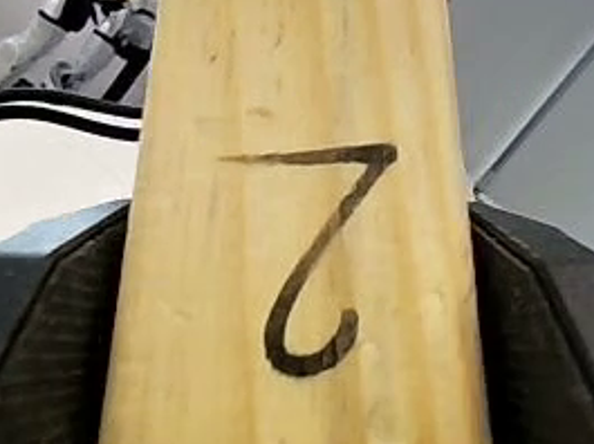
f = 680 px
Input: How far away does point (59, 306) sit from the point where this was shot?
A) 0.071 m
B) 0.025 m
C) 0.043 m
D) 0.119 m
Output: A
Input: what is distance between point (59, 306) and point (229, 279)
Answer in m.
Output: 0.018 m
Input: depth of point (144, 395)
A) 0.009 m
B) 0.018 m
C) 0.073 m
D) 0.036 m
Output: C
